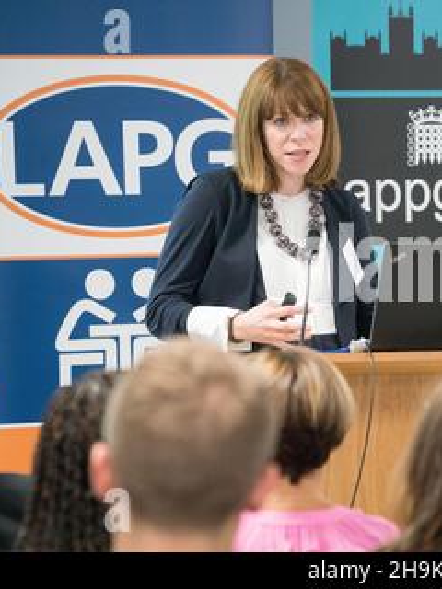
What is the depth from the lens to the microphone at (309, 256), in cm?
703.1
